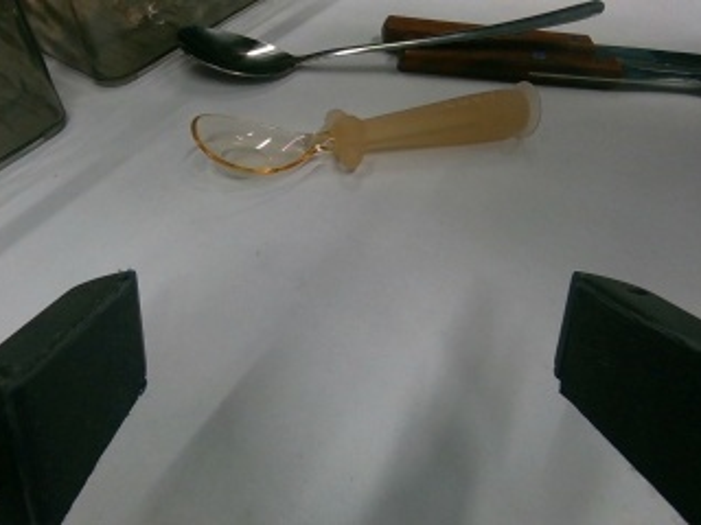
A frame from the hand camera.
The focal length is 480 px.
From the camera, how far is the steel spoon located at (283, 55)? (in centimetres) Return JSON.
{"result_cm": 20.3}

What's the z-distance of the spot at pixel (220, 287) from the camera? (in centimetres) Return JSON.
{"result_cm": 14.1}

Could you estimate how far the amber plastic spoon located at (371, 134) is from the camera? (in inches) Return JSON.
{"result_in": 6.9}

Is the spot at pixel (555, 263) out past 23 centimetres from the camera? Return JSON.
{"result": false}

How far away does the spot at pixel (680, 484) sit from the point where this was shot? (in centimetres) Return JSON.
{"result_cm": 7.3}

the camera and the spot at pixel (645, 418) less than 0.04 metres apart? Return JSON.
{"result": false}

